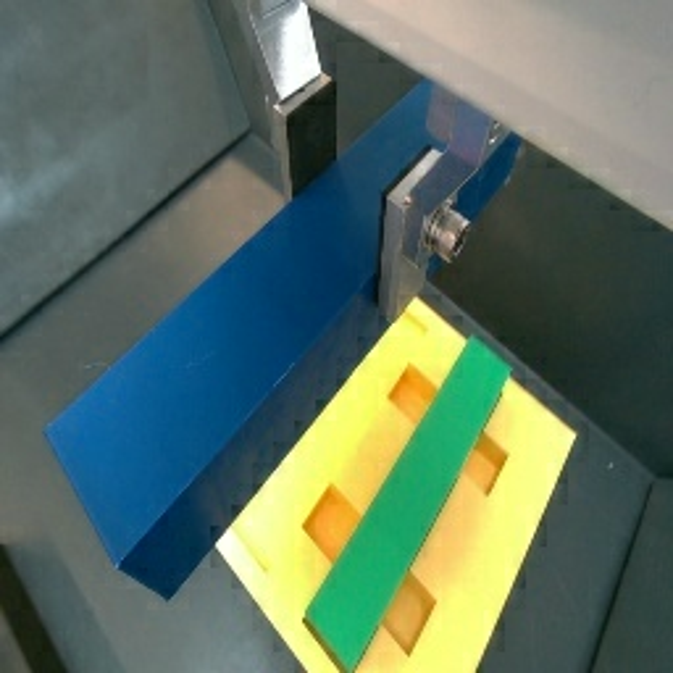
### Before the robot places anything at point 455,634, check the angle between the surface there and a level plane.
about 2°

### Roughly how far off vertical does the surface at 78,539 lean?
about 90°

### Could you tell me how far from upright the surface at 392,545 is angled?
about 88°

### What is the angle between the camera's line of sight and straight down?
about 33°

